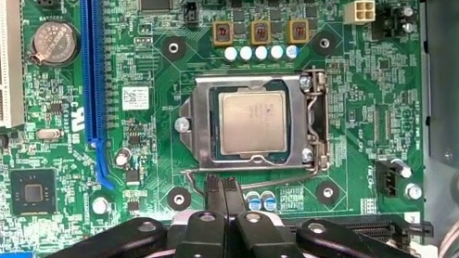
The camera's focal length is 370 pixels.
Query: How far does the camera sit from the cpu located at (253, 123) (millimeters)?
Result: 178 mm or so.
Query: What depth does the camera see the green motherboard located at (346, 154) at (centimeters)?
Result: It's about 18.5 cm away.
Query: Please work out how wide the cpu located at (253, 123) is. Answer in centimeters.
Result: About 3.2 cm across.
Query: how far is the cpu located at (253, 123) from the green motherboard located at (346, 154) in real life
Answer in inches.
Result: About 2.0 in, straight-line.
